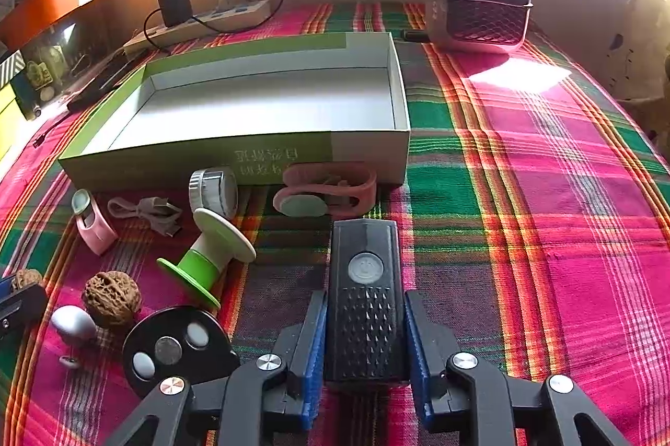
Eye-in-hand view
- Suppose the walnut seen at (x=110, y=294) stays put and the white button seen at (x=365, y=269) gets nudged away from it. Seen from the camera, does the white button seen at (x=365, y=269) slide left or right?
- Right
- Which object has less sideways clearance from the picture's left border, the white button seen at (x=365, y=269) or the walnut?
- The walnut
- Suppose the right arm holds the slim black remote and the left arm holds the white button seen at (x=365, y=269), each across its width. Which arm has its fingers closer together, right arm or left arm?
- Left arm
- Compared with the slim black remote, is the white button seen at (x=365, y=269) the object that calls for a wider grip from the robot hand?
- No
